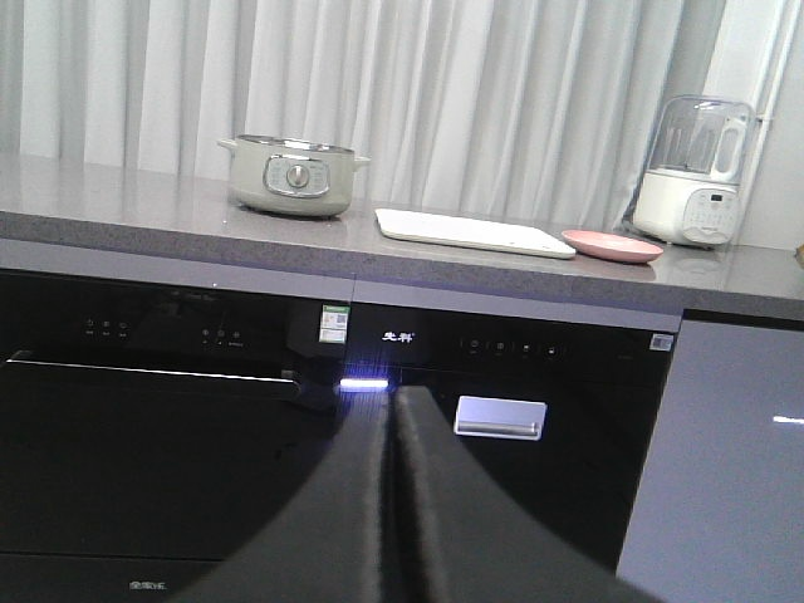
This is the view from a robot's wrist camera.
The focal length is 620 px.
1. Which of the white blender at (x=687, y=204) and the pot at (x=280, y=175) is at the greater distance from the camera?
The white blender
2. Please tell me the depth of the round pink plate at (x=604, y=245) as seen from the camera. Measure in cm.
131.6cm
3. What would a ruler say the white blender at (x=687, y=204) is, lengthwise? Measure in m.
0.354m
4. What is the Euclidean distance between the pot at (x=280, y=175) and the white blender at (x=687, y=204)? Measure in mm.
977mm
